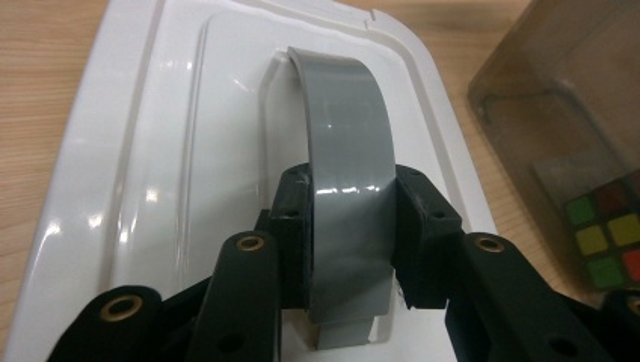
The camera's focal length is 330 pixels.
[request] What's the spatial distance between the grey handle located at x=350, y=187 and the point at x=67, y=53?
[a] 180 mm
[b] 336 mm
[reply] [a]
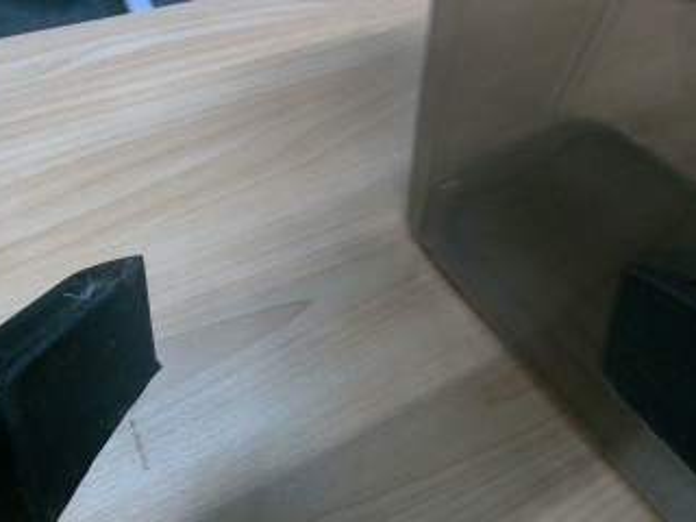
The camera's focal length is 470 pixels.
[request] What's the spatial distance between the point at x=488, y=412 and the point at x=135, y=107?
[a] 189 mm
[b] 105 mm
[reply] [a]
